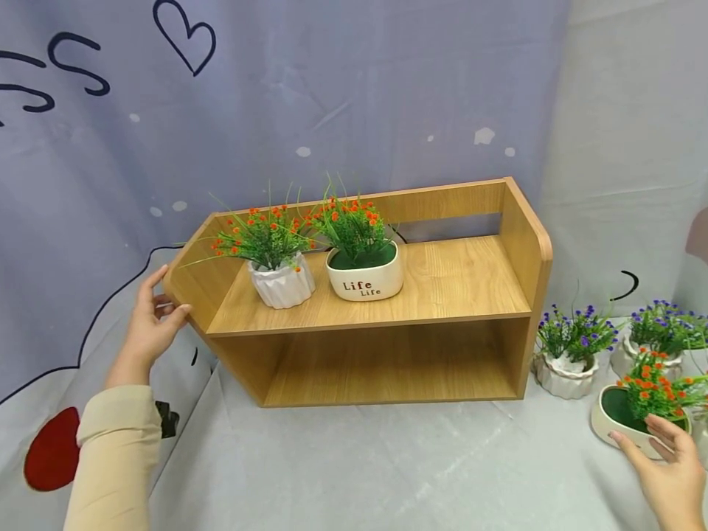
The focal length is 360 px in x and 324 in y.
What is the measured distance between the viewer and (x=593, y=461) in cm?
53.7

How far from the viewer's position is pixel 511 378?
0.649 meters

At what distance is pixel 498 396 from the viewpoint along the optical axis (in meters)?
0.642

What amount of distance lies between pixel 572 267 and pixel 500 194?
26.3 centimetres

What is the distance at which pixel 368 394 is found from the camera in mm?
705

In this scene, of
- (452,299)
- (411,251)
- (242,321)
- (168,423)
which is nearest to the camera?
(168,423)

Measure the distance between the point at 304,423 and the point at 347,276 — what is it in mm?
366

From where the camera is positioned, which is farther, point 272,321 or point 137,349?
point 272,321

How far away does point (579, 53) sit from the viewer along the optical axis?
450 millimetres

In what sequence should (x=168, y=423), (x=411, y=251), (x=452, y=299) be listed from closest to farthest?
(x=168, y=423) < (x=452, y=299) < (x=411, y=251)

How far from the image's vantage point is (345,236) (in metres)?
0.501

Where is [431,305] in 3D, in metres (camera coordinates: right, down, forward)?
(0.112, 0.064, 0.519)

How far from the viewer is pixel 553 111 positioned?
0.498 m

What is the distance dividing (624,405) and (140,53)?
91.5 cm

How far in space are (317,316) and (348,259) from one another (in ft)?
0.349

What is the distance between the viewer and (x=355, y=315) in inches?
20.98

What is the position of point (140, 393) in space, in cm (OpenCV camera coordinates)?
(-23.0, 15.4, 40.1)

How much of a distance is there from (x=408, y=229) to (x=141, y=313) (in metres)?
0.424

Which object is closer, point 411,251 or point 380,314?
point 380,314

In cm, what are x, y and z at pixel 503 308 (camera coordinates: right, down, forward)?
(20.4, 6.5, 48.6)

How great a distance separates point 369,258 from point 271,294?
16.1 cm

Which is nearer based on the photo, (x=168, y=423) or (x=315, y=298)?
(x=168, y=423)

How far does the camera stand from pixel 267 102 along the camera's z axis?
20.91 inches
